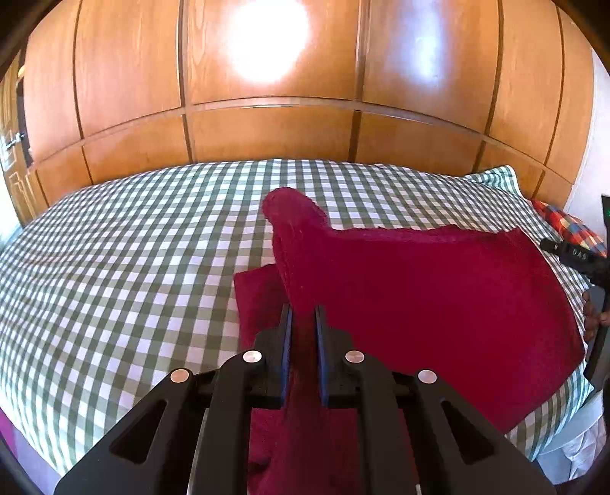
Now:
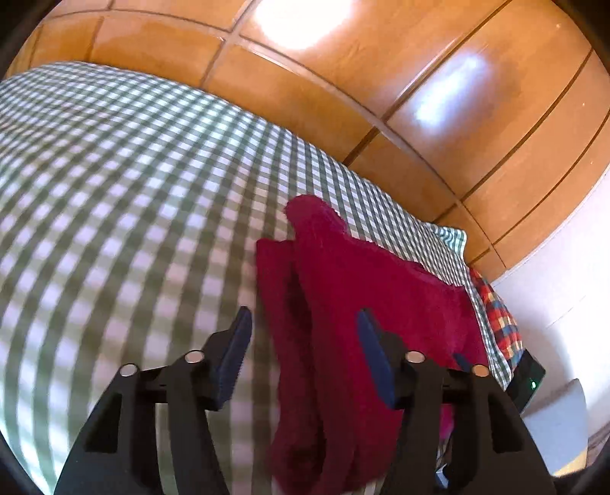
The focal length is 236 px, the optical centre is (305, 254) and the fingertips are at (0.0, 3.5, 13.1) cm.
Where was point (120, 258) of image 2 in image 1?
[136, 324]
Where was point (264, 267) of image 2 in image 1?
[242, 298]
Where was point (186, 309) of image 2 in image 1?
[180, 349]
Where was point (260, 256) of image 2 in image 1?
[239, 288]
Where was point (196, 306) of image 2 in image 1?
[188, 345]
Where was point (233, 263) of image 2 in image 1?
[220, 302]
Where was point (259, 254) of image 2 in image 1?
[237, 286]
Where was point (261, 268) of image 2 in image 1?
[239, 298]
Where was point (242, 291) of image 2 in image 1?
[227, 324]
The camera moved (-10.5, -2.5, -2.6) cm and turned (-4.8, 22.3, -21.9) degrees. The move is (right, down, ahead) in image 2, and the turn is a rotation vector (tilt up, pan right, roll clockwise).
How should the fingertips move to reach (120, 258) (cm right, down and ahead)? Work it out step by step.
In image 1: (136, 324)
Lens distortion: too large to triangulate
Depth by eye ≈ 13.5 cm
Right of the camera ≈ -13.7 cm
Down from the camera ≈ 0.3 cm
From the fingertips = (right, down, depth) - fingertips = (-13.7, 0.3, 13.5) - (0.0, 3.5, 13.1) = (-13.7, -3.2, 0.4) cm
Would closing now pinch that exact spot? no
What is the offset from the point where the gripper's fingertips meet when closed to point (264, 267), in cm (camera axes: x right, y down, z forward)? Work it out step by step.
In image 1: (242, 298)
Lens distortion: small
Without the rotation = (242, 298) rotated by (4.8, -22.3, 21.9) degrees = (117, 233)
Shift in x = 117 - 264 = -147 px
Pixels from centre = 117 - 305 = -188 px
Depth = (focal length * move right - pixels from centre * move ahead) / shift = (236 * (-10.5) - (-188) * (-2.6)) / (-147) = (-2478 - 488.8) / (-147) = -2966.8 / (-147) = 20.2 cm
Right of the camera = (x - centre x) * depth / focal length = (264 - 305) * 20.2 / 236 = -3.5 cm
Down from the camera = (y - centre y) * depth / focal length = (267 - 254) * 20.2 / 236 = 1.1 cm
From the fingertips = (right, down, depth) - fingertips = (-3.5, 1.1, 20.2) - (0.0, 3.5, 13.1) = (-3.5, -2.4, 7.1) cm
Would closing now pinch that exact spot? no
